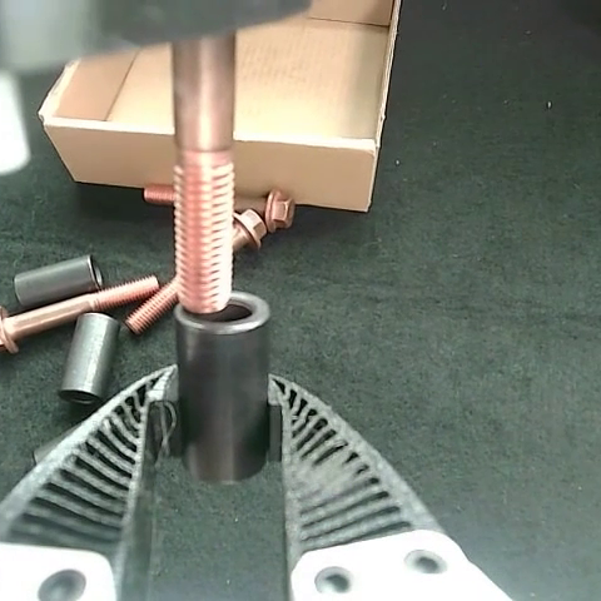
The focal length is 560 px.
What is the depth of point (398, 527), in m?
0.086
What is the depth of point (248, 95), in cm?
32.8
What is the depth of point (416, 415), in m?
0.214
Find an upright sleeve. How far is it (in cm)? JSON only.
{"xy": [224, 400], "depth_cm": 11.4}
